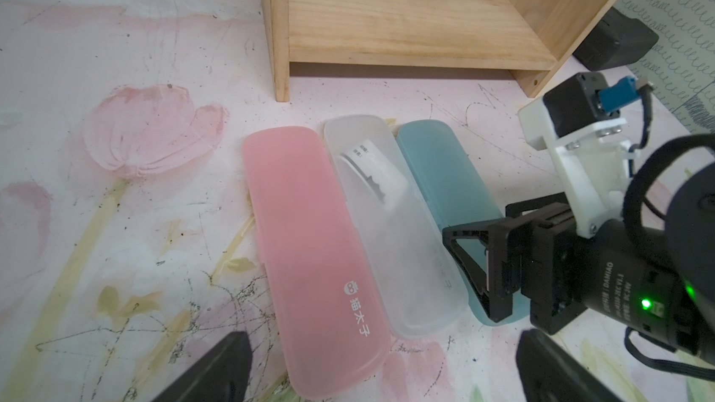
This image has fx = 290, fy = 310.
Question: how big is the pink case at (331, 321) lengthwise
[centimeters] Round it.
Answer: 22

